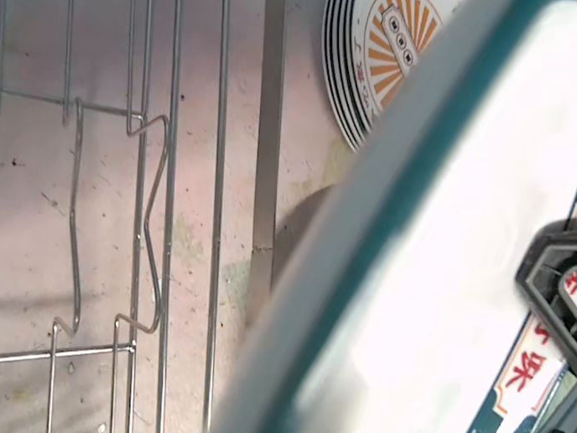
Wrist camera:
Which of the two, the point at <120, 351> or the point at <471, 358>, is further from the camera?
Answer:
the point at <120, 351>
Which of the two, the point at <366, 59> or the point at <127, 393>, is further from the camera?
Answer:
the point at <366, 59>
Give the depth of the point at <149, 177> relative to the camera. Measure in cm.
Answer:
about 31.8 cm
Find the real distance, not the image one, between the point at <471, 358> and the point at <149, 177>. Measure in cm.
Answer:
about 21.6 cm
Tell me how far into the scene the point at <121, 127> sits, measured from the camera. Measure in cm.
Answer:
about 30.7 cm
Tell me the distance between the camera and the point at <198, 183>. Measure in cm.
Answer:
about 33.8 cm
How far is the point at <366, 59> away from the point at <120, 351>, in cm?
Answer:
about 23.9 cm
